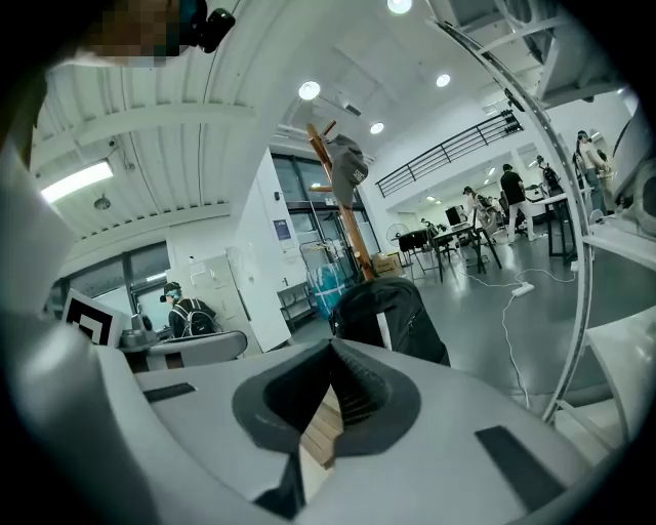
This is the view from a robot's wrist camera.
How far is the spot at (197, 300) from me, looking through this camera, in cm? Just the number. 161.4
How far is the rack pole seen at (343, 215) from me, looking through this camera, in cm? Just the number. 48.1
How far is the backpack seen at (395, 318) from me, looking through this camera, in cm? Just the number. 36.4
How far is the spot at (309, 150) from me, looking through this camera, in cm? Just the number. 416.0
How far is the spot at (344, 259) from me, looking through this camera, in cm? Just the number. 441.1
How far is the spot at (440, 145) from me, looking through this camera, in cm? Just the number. 378.6
